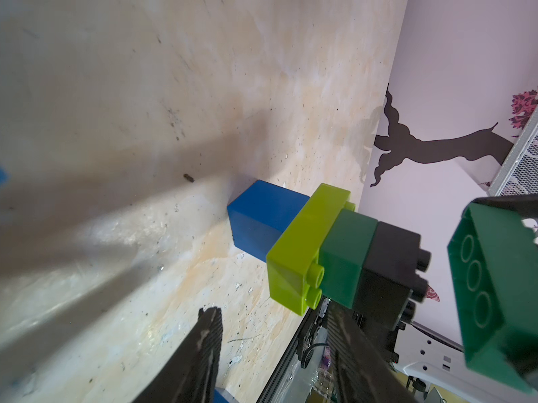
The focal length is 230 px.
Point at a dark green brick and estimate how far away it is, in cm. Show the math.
Position in the image: (345, 247)
Edges: (330, 297), (355, 212)
Apparent size = √((355 − 330)² + (297 − 212)²) = 89 px
Physical size ≈ 4.2 cm
Depth = focal length × physical size ÷ apparent size = 230 × 4.2 ÷ 89 = 10.9 cm
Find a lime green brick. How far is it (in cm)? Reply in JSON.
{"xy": [296, 273], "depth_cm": 9.5}
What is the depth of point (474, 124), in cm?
49.5
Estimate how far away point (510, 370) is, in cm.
7.6
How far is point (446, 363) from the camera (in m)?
0.331
